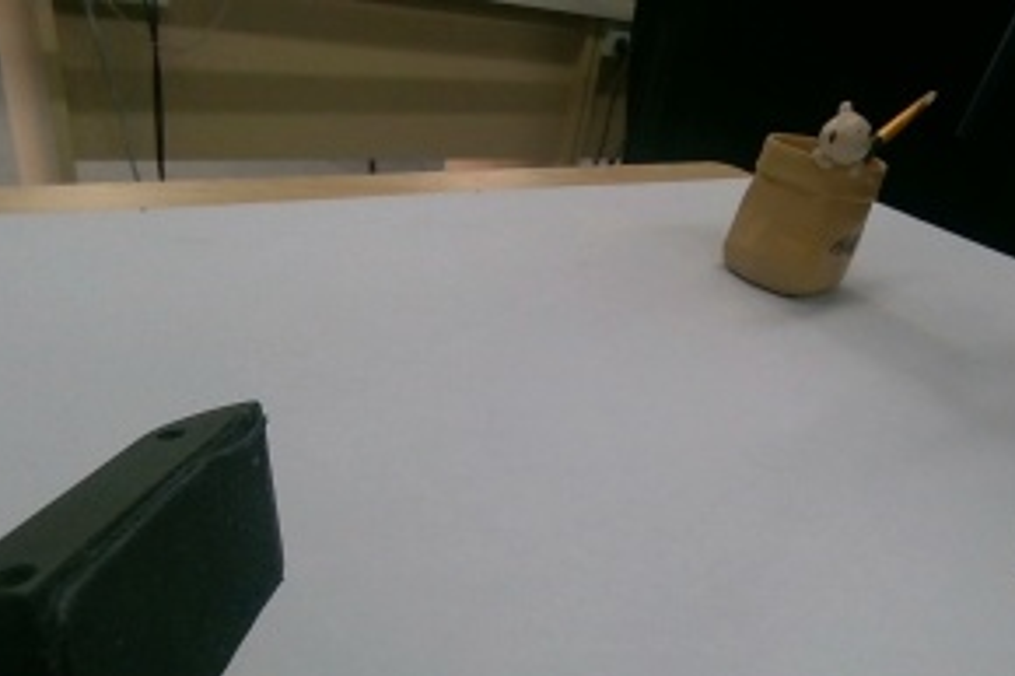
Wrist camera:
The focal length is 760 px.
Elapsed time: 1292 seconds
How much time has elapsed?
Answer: 1292 seconds
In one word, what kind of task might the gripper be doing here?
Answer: Manipulation
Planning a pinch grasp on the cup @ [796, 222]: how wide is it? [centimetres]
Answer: 7.1 cm
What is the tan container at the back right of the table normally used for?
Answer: Holding small items
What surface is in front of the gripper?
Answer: It is a flat, pale grey or white tabletop with a light wooden edge.
